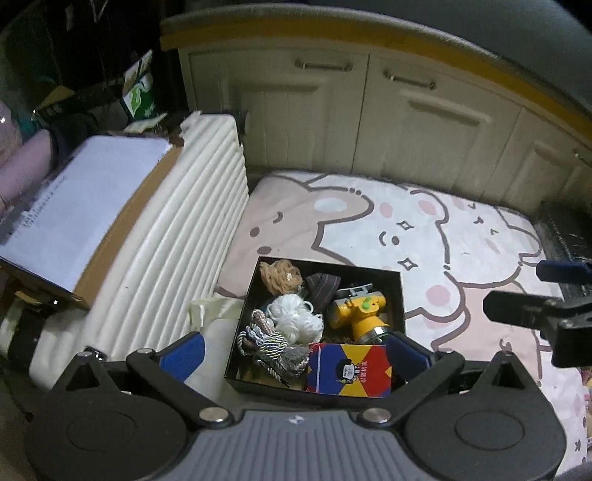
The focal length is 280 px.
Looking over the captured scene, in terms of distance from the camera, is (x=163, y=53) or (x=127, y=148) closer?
(x=127, y=148)

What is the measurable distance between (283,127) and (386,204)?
0.283 meters

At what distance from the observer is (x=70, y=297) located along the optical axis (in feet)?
0.587

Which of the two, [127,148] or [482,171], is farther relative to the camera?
[482,171]

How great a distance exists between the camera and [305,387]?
0.286 meters

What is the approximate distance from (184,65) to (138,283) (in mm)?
508

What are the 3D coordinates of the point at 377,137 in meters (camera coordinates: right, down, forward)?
(0.182, -0.288, 0.538)

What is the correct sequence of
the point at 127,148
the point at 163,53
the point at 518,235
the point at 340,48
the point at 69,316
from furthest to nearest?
the point at 518,235 → the point at 163,53 → the point at 340,48 → the point at 127,148 → the point at 69,316

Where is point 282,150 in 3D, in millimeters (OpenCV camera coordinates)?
(-29, -277, 605)

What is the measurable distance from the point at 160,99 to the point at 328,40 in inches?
16.16

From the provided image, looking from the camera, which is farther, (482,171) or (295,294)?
(482,171)

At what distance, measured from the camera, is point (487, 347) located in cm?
35.4

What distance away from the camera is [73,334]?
0.604ft

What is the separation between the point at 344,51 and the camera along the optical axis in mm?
392

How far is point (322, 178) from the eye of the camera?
60.6cm

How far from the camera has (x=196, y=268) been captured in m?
0.370

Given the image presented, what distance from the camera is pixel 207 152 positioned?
1.146 ft

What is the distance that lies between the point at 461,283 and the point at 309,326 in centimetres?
30.6

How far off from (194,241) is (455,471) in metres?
0.360

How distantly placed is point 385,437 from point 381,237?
0.477m

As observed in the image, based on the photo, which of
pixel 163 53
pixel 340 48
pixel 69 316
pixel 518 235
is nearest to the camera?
pixel 69 316

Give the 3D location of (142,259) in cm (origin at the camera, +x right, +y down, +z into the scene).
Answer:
(-14.8, -0.9, 24.0)

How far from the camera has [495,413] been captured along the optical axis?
4.9cm
